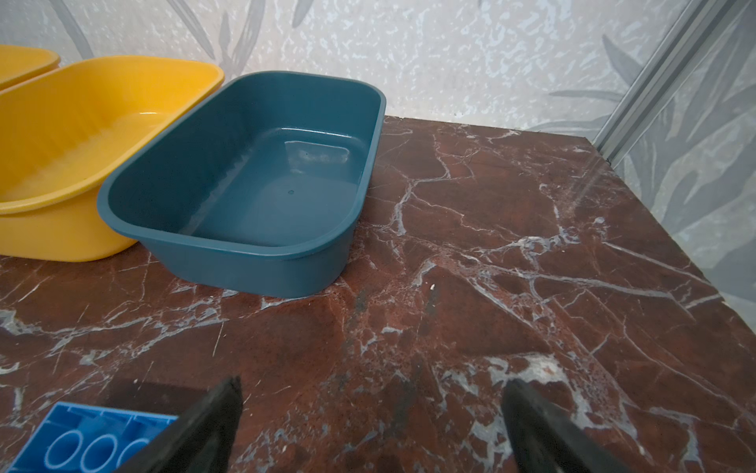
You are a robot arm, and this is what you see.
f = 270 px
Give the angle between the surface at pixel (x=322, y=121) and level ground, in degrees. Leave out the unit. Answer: 78
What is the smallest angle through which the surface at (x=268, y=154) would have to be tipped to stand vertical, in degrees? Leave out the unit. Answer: 88
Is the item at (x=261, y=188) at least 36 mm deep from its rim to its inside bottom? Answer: Yes.
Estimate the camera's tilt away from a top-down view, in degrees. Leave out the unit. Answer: 43
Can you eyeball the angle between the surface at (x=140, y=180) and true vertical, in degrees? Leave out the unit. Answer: 9
